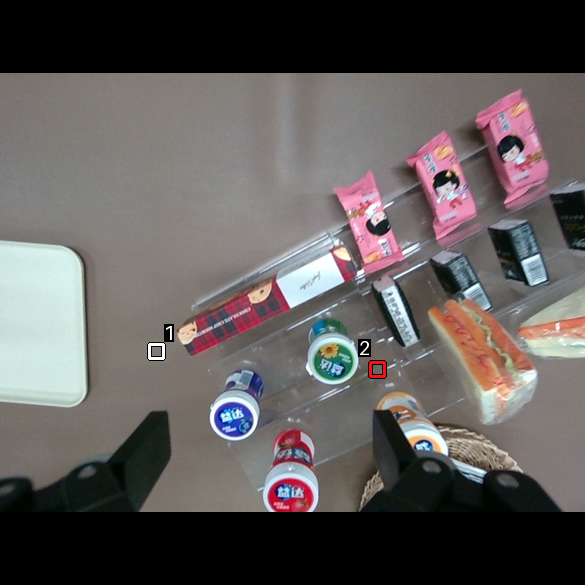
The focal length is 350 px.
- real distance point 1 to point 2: 0.351m
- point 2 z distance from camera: 0.524m
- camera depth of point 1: 0.569m
